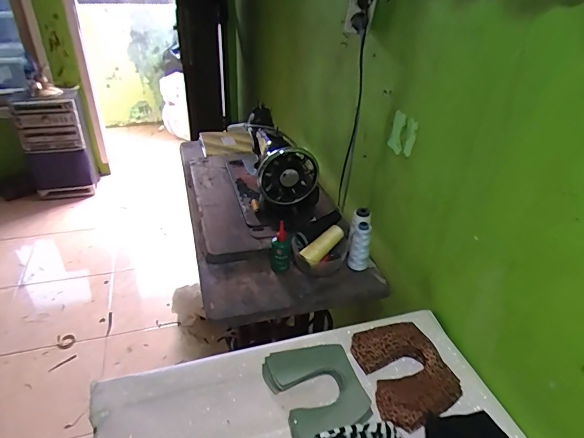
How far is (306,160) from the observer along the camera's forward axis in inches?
35.04

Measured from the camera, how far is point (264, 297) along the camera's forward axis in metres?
0.81

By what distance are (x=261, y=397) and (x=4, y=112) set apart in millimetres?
2253

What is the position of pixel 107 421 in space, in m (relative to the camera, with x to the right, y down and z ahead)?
(-0.271, 0.297, 0.588)

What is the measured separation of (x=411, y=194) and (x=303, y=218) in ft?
0.94

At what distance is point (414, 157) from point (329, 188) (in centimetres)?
47.9

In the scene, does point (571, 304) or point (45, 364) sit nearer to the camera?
point (571, 304)

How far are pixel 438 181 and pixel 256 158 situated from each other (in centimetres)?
60.2

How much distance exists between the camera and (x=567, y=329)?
0.51 meters

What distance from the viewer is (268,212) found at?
986 mm

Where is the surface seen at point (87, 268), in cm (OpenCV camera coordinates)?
(-96.1, 23.4, 188.1)

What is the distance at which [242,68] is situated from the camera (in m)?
2.43

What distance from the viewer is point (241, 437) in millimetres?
579

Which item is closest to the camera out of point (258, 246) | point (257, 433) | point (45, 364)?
point (257, 433)

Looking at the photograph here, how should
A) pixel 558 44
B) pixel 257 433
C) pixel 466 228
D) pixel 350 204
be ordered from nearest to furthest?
pixel 558 44, pixel 257 433, pixel 466 228, pixel 350 204

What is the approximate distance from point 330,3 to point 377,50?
0.53 meters

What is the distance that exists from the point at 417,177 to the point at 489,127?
22.2cm

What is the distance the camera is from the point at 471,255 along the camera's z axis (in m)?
0.67

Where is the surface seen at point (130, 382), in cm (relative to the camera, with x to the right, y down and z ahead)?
(-25.8, 26.1, 63.9)

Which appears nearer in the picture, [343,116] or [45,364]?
[343,116]

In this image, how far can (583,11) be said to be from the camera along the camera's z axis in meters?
0.44

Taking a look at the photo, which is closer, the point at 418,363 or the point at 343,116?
the point at 418,363

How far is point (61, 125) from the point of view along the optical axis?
84.74 inches
